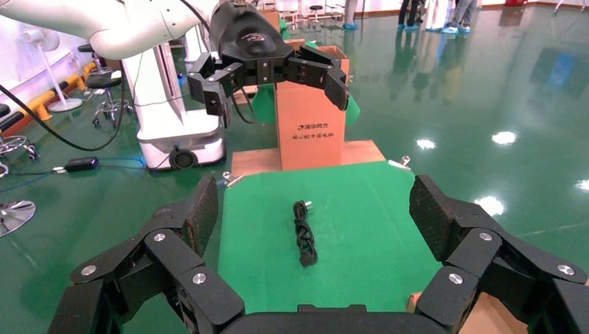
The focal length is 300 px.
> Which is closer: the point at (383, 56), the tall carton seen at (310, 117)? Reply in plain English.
I'd say the tall carton seen at (310, 117).
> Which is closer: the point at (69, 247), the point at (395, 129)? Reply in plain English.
I'd say the point at (69, 247).
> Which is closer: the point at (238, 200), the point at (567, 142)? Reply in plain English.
I'd say the point at (238, 200).
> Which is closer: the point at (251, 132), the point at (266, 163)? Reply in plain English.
I'd say the point at (266, 163).
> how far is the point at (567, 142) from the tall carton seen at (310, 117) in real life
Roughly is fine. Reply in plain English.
Approximately 103cm.
